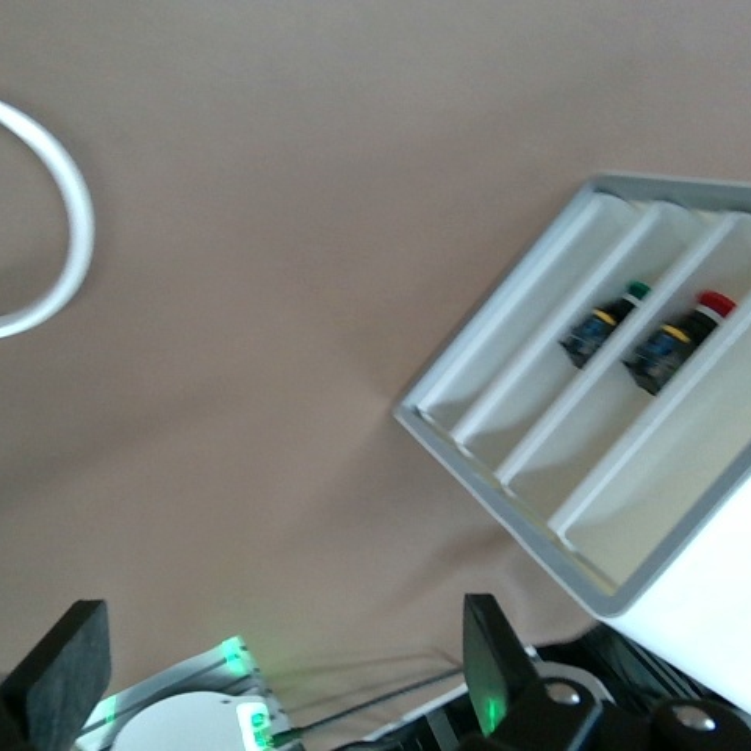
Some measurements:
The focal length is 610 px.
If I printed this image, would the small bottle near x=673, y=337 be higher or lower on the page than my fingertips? higher
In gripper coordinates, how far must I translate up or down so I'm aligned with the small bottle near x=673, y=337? 71 mm up
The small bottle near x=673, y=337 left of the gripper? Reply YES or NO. NO
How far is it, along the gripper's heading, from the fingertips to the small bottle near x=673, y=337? 257 mm
